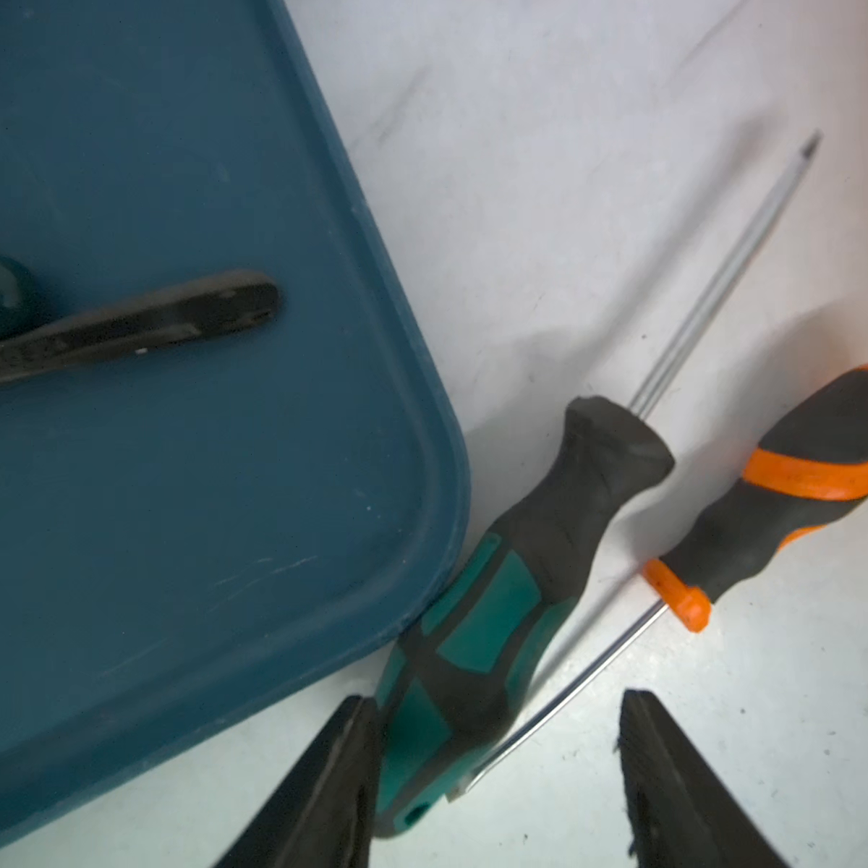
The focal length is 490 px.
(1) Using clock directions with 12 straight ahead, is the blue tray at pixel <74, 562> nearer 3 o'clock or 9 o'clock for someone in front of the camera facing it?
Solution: 3 o'clock
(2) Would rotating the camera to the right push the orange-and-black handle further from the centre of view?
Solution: no
